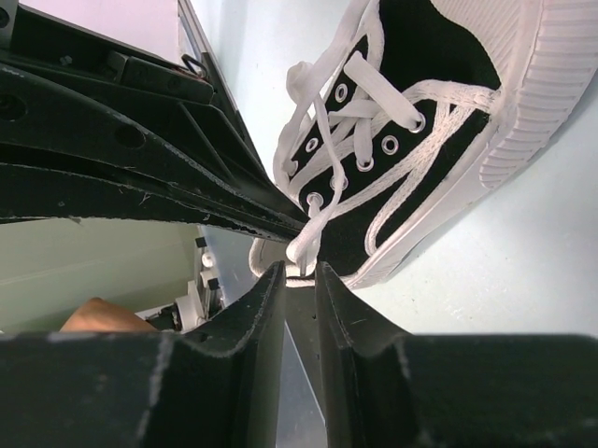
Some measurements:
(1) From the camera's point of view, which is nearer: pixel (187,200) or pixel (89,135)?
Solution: Pixel (89,135).
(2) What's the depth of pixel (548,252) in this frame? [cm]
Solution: 15.8 centimeters.
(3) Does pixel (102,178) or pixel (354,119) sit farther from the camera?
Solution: Pixel (354,119).
